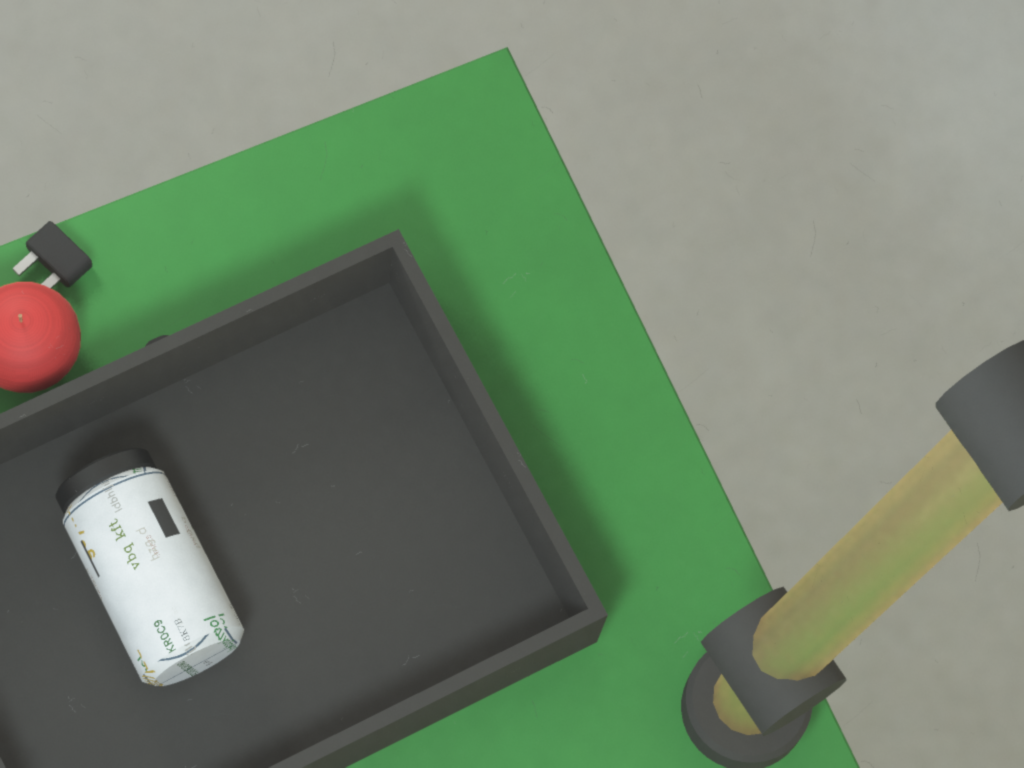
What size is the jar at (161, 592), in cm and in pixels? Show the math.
Physical size ≈ 15.5 cm
Edges: (95, 460), (201, 671)
Size in the image = sqrt((201 - 95)^2 + (671 - 460)^2) = 236 px
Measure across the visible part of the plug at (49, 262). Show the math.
Physical size ≈ 4.4 cm
Edges: (27, 240), (72, 284)
Size in the image = sqrt((72 - 27)^2 + (284 - 240)^2) = 63 px
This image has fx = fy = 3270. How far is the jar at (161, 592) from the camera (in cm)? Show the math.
Depth = focal length * physical size / size in the image = 3270 * 15.5 / 236 = 214.8 cm
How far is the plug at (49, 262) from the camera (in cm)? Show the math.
Depth = focal length * physical size / size in the image = 3270 * 4.4 / 63 = 228.4 cm
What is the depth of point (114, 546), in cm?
212.8
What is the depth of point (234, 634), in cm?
213.2
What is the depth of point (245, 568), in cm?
220.2
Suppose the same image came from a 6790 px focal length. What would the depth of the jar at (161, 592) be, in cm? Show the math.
Depth = focal length * physical size / size in the image = 6790 * 15.5 / 236 = 446.0 cm
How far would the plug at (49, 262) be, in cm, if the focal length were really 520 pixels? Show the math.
Depth = focal length * physical size / size in the image = 520 * 4.4 / 63 = 36.3 cm
